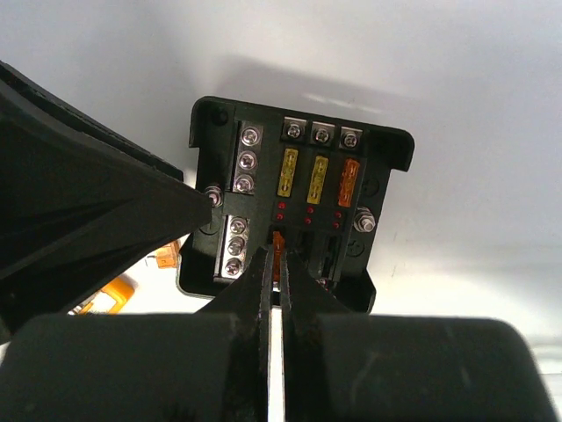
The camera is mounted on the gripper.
Depth reading at pixel x=171, y=34, in centimetres? Just the number. -> 15.3
Estimate, in the real 3D scene, the distance from pixel x=287, y=254 to pixel x=450, y=83. [centimetres] Just the number. -> 11.2
Using depth, how far is pixel x=513, y=118 from pixel x=445, y=155, in centimetres? Just the number. -> 3.6
Estimate depth: pixel x=287, y=254. [centimetres] Just the number. -> 12.9
What's the distance to pixel x=450, y=83 from the camera position, in centimetres? Just the number. -> 16.0
Estimate how far pixel x=457, y=192 lies from pixel x=55, y=143 in the physical scene. [centimetres] Just the number. -> 17.1
Give the depth of pixel x=457, y=192 relative to the camera. [centimetres] Just the number. -> 17.4
